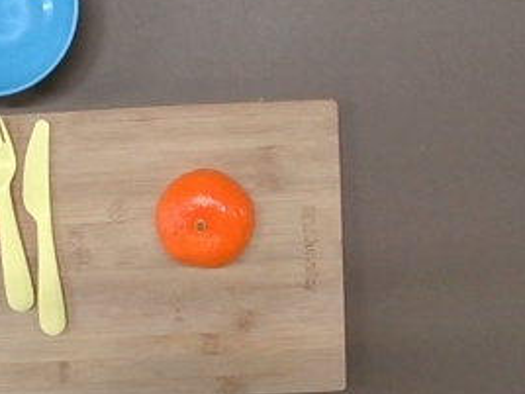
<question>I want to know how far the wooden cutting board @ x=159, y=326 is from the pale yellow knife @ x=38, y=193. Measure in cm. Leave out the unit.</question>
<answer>14.5</answer>
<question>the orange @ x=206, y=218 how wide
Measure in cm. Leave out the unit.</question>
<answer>7.3</answer>
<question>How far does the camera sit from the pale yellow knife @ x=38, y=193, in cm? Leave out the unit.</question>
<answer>60.3</answer>
